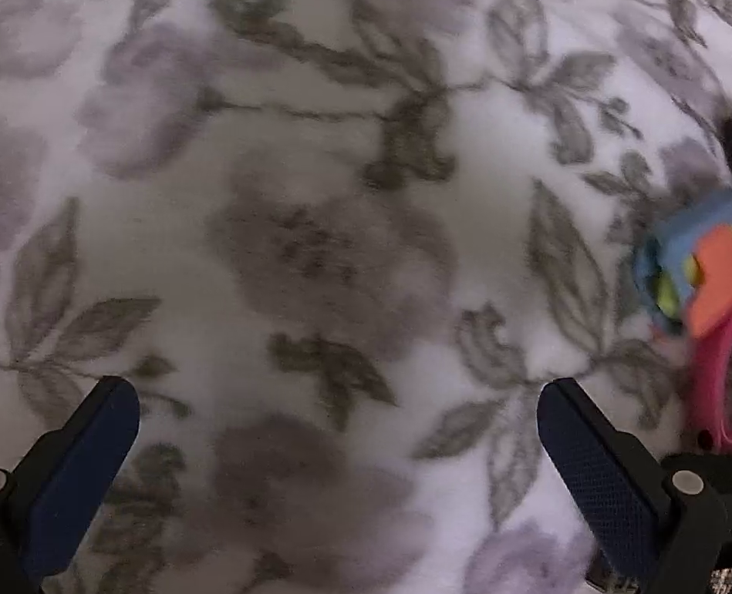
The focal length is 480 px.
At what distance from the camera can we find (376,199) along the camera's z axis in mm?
142

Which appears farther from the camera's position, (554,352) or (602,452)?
(554,352)

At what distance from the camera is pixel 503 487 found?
132 millimetres

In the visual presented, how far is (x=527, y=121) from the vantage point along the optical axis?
0.155 meters

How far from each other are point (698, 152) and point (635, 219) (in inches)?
2.33

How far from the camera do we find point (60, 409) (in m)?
0.119

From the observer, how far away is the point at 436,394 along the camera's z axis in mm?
134

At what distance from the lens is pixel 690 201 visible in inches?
6.30

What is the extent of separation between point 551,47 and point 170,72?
5.82 inches

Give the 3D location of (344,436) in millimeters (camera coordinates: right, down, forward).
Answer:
(-6, 39, 129)

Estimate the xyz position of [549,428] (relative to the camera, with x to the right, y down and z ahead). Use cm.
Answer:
(4.5, 3.3, 10.8)

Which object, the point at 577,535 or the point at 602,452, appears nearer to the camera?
the point at 602,452

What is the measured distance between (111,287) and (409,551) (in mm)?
117

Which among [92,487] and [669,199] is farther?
[669,199]

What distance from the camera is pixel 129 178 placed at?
0.132 m

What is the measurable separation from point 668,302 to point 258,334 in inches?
5.23

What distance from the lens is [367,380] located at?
132mm

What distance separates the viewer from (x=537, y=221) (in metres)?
0.148

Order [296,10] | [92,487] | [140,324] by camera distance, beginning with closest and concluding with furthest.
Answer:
[92,487], [140,324], [296,10]

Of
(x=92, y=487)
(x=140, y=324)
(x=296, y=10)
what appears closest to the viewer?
(x=92, y=487)

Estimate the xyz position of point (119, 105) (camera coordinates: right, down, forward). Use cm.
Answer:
(-8.4, -6.4, 13.6)

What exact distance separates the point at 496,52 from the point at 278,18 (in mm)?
83

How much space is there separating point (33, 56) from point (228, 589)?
0.203 meters
